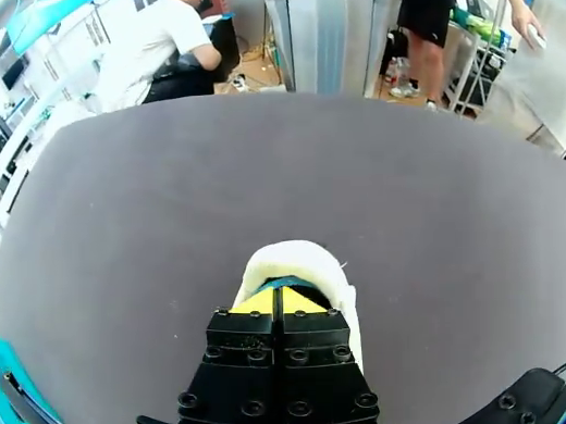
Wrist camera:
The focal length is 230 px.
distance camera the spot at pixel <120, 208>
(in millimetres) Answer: From the lens, the spot at pixel <120, 208> is about 271 millimetres away.
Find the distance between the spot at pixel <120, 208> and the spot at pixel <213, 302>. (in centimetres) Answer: In the real scene, the spot at pixel <120, 208> and the spot at pixel <213, 302> are separated by 20.1 centimetres, point to point.
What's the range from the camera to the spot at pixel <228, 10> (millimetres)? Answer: The spot at pixel <228, 10> is at a depth of 1527 millimetres.
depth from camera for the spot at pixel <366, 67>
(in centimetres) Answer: The estimated depth of the spot at pixel <366, 67> from the camera is 57.2 centimetres.
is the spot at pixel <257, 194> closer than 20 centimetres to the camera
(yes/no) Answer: no
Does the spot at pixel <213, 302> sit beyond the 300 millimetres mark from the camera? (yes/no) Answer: no
